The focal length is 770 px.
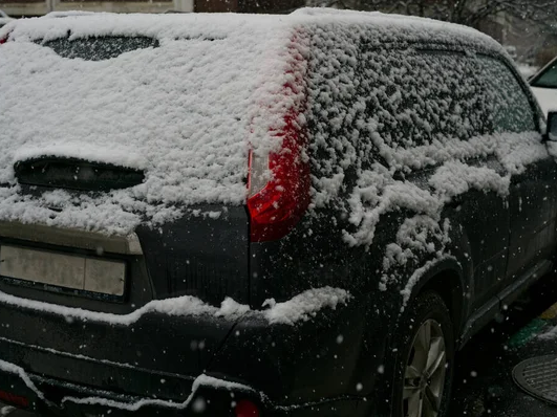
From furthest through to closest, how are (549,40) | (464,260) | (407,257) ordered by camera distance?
(549,40)
(464,260)
(407,257)

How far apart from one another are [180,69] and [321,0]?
15.0m

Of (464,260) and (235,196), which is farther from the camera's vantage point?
(464,260)

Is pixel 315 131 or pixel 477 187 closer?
pixel 315 131

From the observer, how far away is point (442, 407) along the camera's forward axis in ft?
11.3

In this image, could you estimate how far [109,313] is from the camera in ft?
8.26

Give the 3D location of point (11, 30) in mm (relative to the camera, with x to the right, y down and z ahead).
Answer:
(-1111, -738, 3216)

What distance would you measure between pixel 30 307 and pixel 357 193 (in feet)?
3.88

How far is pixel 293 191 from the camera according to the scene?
239 centimetres

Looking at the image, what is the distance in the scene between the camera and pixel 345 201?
257 centimetres

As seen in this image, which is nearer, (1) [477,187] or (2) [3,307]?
(2) [3,307]

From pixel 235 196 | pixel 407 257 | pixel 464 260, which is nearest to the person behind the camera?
pixel 235 196

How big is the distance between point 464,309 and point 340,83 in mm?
1363

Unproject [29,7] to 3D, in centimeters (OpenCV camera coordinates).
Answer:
(-838, -677, 2612)

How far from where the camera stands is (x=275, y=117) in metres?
2.41

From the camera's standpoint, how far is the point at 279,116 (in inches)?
95.0

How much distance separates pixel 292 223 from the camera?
93.7 inches

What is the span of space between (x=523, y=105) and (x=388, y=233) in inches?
96.3

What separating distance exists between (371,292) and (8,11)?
85.9 feet

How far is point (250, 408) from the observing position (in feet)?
7.71

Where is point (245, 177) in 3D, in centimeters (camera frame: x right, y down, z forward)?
(-10, -10, 239)

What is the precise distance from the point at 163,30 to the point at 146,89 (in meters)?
0.26

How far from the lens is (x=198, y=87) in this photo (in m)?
2.55
